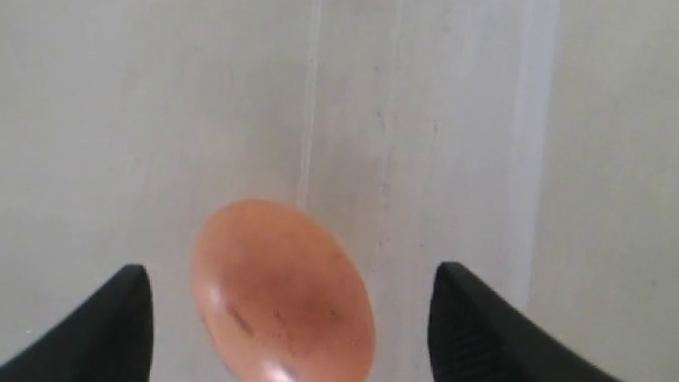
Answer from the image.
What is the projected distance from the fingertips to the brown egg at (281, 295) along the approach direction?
The brown egg at (281, 295): 0.8 in.
